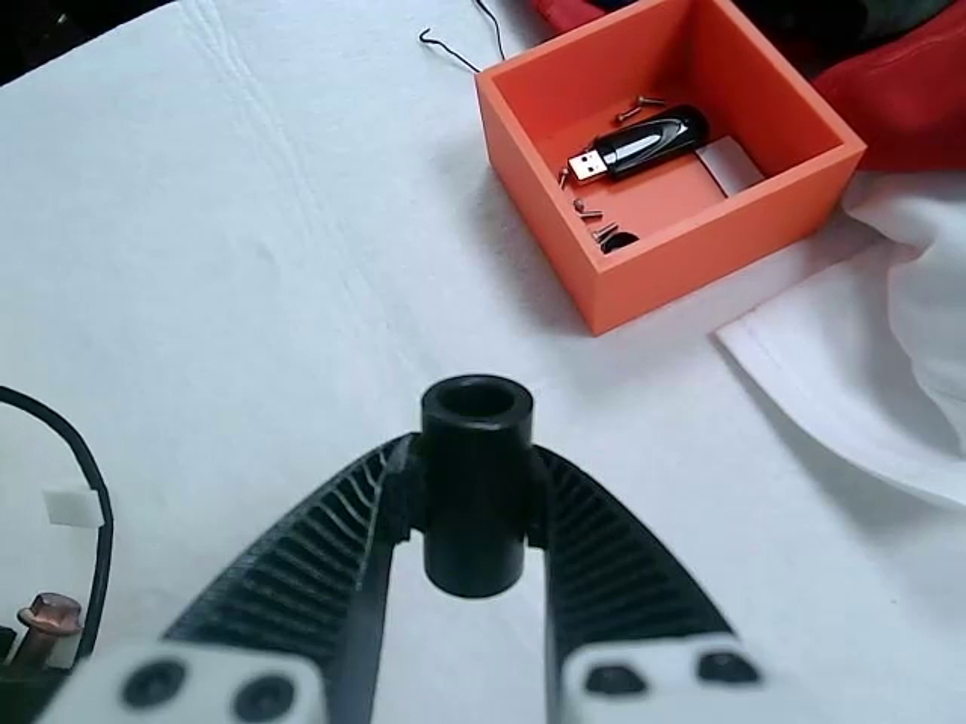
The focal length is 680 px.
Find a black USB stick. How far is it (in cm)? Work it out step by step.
Pixel: (642, 144)
Edges: (624, 128), (640, 169)
Span in pixels = sqrt((640 - 624)^2 + (169 - 128)^2) = 44 px
True span ≈ 1.9 cm
Depth = focal length * true span / span in pixels = 680 * 1.9 / 44 = 29.4 cm
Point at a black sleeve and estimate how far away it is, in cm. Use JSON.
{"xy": [476, 483], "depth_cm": 12.6}
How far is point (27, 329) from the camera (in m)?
0.302
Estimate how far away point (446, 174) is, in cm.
30.5
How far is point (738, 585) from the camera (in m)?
0.224
